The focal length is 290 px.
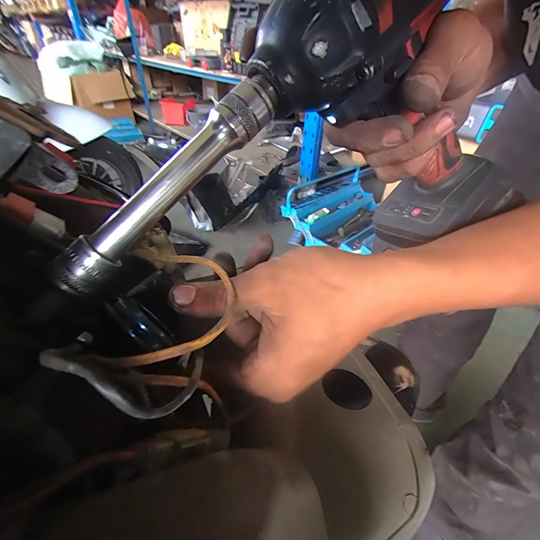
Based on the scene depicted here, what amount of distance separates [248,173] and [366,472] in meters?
1.552

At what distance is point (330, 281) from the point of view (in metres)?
0.153

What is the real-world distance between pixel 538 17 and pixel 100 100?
9.325 ft

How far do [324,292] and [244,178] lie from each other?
1533 millimetres

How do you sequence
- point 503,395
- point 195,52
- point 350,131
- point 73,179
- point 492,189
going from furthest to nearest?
point 195,52, point 503,395, point 492,189, point 350,131, point 73,179

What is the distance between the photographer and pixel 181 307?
0.562 feet

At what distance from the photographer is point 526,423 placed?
402 mm

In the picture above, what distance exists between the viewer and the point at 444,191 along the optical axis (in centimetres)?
22.0

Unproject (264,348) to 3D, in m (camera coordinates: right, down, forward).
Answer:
(-0.003, 0.042, 0.156)

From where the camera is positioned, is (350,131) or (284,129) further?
(284,129)

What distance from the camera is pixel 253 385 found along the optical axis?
0.513 ft

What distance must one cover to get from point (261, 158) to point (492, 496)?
181.2cm

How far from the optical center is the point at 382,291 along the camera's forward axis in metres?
0.155

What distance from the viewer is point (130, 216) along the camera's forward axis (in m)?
0.136

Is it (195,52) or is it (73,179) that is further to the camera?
(195,52)

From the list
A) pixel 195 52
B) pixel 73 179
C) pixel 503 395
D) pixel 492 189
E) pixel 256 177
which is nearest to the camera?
pixel 73 179

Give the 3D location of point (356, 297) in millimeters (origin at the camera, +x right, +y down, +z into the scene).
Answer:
(46, 15, 153)

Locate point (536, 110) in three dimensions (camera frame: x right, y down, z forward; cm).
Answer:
(31.4, -18.7, 33.9)

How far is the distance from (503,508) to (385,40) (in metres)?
0.666

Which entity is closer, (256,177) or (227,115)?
(227,115)

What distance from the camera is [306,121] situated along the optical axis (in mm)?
1383

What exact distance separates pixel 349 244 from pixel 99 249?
116.0 cm

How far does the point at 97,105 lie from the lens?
7.243 ft
